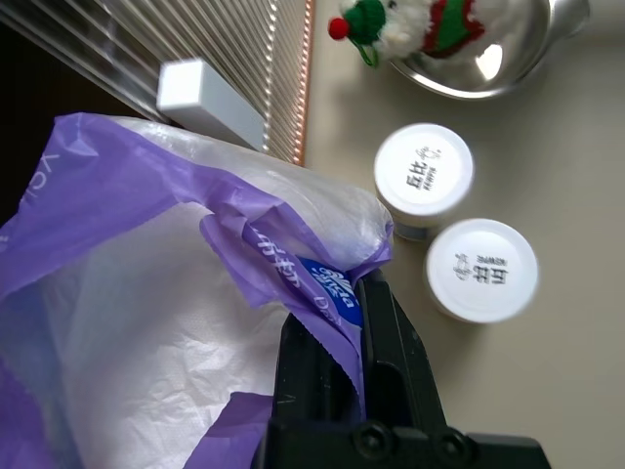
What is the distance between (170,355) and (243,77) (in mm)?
167

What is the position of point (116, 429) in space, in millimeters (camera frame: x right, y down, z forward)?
(-60, 60, 117)

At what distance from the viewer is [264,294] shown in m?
0.068

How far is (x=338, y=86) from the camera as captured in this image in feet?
1.033

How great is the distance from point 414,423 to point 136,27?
0.154 meters

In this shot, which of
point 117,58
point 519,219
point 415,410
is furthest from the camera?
point 519,219

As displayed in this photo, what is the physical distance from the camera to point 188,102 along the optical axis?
0.144 metres

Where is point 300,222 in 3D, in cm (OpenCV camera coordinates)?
(-0.2, -0.3, 7.8)

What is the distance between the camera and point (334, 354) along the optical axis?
0.227ft

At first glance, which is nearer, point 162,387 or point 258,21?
point 162,387

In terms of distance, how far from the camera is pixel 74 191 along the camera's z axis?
8.1cm

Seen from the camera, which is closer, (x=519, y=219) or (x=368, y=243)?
(x=368, y=243)

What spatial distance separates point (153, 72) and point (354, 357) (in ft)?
0.439

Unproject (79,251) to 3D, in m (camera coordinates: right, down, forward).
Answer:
(-0.051, 0.004, 0.083)

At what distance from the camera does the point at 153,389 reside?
0.387ft

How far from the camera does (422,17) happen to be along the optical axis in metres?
0.243

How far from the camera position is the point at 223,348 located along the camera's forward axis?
114 millimetres

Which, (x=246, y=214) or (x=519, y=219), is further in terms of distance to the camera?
(x=519, y=219)

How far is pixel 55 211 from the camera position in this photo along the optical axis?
0.082 metres

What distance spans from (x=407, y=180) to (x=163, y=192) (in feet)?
0.453

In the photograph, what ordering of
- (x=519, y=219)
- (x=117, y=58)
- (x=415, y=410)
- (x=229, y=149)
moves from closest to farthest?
(x=415, y=410) < (x=229, y=149) < (x=117, y=58) < (x=519, y=219)

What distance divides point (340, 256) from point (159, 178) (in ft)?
0.138

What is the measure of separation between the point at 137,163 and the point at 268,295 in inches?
1.49
